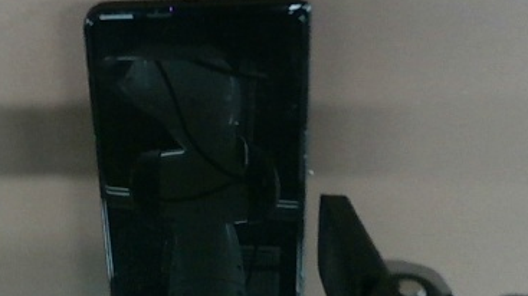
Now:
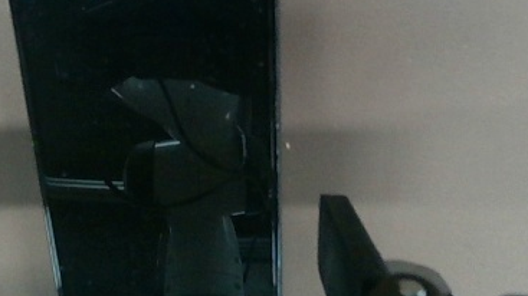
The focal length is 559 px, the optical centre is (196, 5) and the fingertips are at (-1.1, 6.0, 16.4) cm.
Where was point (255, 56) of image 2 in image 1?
[290, 99]
